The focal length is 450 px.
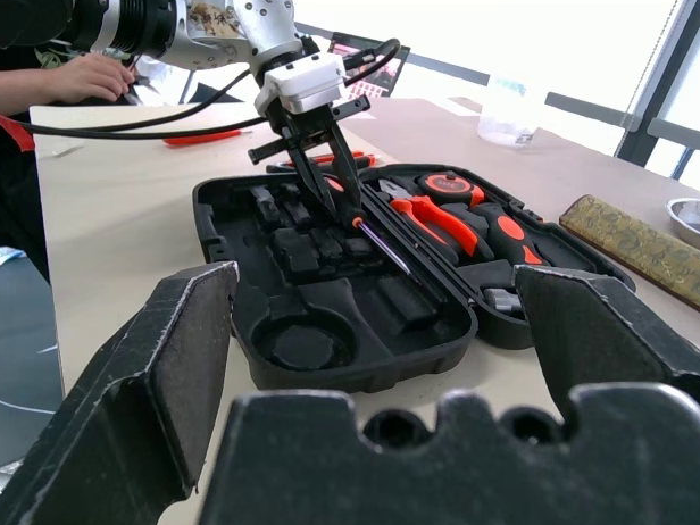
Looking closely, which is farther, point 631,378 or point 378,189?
point 378,189

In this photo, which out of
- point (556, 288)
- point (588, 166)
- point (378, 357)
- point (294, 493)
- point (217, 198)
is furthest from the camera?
point (588, 166)

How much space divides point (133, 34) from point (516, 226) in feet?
1.067

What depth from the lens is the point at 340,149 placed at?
34.9 centimetres

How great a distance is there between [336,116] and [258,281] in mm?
139

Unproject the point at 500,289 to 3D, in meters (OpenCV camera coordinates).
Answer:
(0.106, 0.019, 0.315)

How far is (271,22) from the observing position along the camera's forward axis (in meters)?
0.311

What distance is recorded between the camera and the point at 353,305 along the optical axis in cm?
27.8

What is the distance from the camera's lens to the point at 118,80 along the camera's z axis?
0.795m

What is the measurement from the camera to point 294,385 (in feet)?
0.738

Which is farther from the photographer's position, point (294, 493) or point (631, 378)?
point (631, 378)

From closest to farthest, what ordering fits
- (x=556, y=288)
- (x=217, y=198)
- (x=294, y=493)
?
1. (x=294, y=493)
2. (x=556, y=288)
3. (x=217, y=198)

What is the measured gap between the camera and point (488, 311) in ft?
0.925

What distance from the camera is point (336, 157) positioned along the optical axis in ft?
1.161

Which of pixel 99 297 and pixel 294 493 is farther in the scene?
pixel 99 297

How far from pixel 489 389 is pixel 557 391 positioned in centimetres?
19.6

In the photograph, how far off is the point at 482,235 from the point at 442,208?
1.93 inches

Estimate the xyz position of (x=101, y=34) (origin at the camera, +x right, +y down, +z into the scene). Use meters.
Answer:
(-0.168, -0.155, 0.299)

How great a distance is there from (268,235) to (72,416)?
304 mm

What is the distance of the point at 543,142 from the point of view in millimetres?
765

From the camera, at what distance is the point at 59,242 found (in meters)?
0.343

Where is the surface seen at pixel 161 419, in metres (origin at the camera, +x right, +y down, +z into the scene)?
(-0.026, 0.022, 0.061)

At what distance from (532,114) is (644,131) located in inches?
10.88
